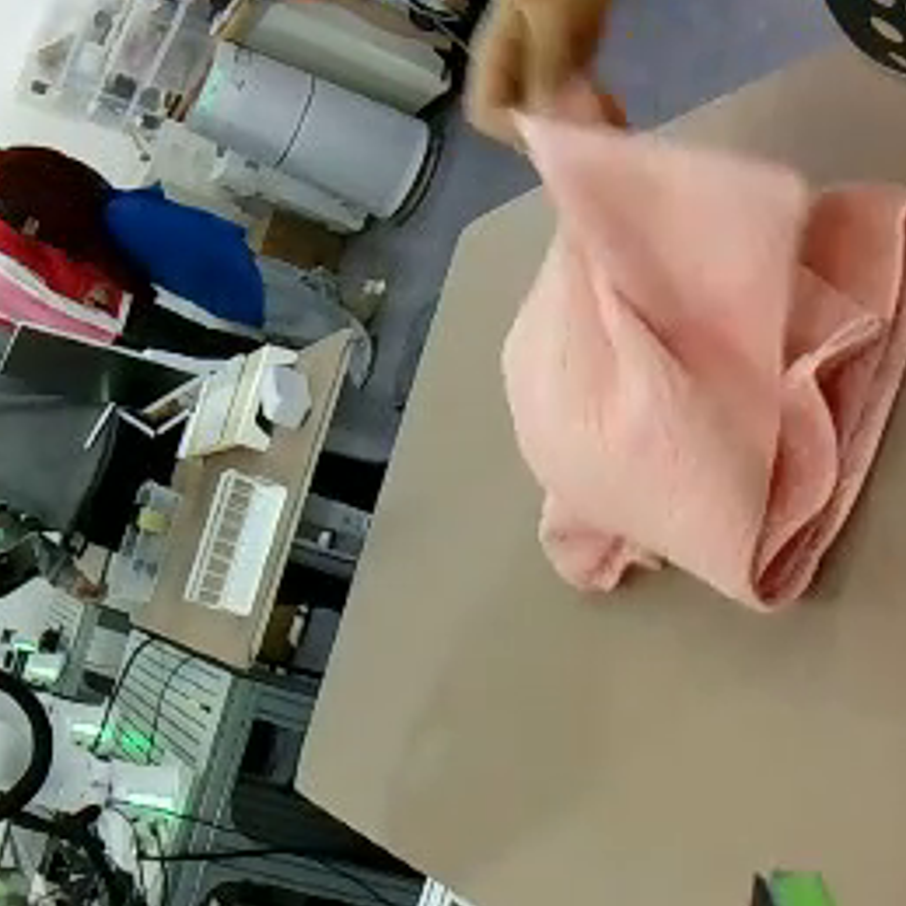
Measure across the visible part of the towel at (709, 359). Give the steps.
True span ≈ 21.8 cm
Endpoints: (681, 567), (737, 154)
Span in the image = √((737 − 681)² + (567 − 154)²) = 417 px
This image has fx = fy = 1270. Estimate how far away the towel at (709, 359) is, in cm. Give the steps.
Distance from the camera = focal length × true span ÷ span in the image = 1270 × 21.8 ÷ 417 = 66.4 cm
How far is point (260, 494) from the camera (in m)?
2.189
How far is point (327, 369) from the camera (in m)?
2.167
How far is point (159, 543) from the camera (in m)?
2.621
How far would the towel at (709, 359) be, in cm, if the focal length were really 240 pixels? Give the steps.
Distance from the camera = focal length × true span ÷ span in the image = 240 × 21.8 ÷ 417 = 12.5 cm
